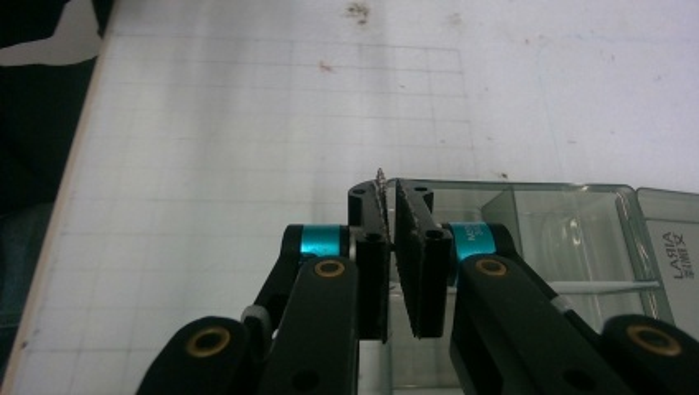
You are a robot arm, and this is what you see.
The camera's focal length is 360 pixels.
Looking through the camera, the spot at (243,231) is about 7.9 inches away.
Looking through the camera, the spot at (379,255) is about 2.6 inches away.
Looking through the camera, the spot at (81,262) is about 7.5 inches away.
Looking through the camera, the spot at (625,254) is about 7.1 inches away.
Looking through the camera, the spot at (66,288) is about 7.3 inches away.
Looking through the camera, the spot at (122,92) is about 9.0 inches away.
